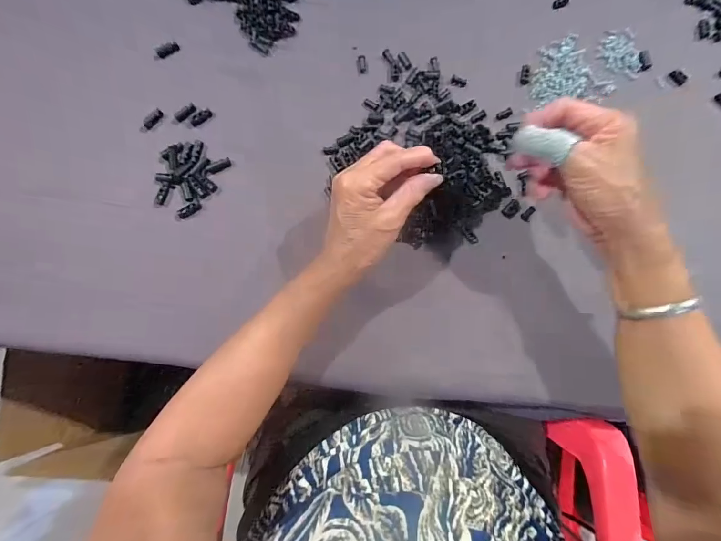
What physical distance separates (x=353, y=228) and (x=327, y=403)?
239mm

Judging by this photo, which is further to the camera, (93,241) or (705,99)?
(705,99)

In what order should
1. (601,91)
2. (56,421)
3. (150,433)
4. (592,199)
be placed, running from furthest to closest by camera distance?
(56,421) > (601,91) > (150,433) > (592,199)

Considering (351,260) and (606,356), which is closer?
(351,260)

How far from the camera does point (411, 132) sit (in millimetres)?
376

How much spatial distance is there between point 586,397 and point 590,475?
97mm

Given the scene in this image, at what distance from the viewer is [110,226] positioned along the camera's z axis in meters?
0.363

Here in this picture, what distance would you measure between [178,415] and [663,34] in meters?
0.621

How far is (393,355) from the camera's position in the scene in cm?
35.5

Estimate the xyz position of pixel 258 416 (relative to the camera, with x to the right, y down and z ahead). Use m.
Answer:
(-0.089, 0.128, 0.310)

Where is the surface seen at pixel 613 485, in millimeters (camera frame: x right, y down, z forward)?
(256, 217, 357)

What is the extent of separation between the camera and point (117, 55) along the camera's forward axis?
0.379 meters

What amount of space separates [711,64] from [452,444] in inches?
19.32

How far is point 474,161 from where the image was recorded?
362 millimetres

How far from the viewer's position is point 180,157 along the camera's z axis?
372 millimetres

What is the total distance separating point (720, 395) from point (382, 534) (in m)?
0.261

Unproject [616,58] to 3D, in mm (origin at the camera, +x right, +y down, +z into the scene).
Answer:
(282, -233, 389)

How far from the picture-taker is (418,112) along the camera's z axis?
0.379 m

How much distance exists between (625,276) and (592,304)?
0.068 m

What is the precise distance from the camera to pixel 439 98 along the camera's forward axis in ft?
1.251

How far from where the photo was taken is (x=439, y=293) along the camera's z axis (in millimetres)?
351

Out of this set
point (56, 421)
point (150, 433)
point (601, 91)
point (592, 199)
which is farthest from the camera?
point (56, 421)

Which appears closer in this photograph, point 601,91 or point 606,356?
point 606,356
